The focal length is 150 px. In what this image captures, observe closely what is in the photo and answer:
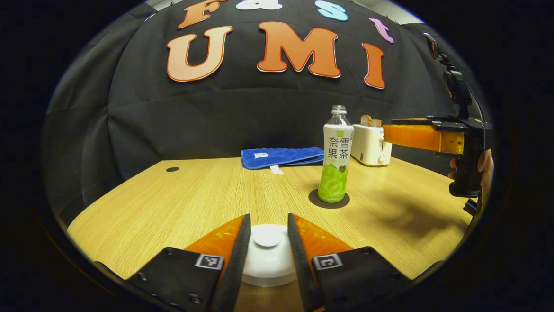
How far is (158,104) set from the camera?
0.49 metres

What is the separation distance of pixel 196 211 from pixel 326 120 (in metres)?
0.64

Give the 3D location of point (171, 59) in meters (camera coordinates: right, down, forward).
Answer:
(-0.466, -0.496, 0.423)

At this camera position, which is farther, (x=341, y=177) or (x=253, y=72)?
(x=253, y=72)

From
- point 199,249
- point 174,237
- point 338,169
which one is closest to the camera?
point 199,249

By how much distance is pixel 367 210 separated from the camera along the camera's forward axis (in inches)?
10.67

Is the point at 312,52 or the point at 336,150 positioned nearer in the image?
the point at 336,150

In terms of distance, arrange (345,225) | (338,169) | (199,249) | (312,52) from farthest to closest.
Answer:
(312,52), (338,169), (345,225), (199,249)

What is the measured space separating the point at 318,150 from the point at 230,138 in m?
0.39

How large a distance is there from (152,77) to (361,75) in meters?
1.00

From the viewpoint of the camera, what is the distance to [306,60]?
519 millimetres

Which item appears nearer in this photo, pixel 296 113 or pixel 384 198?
pixel 384 198

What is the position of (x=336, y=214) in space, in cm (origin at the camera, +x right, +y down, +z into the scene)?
(12.5, 13.7, 27.6)

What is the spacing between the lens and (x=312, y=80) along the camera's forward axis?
570mm

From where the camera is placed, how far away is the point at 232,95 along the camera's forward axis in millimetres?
555

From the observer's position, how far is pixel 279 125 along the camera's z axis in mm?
645

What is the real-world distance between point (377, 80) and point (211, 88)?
79.7cm

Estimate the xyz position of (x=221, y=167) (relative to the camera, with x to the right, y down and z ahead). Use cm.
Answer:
(-22.6, 5.3, 59.1)

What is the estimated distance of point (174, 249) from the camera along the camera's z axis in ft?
0.20

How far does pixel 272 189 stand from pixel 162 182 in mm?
374

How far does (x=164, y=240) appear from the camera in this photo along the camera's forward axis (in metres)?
0.17

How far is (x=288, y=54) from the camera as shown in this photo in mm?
502

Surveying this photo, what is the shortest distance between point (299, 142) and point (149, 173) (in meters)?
0.68
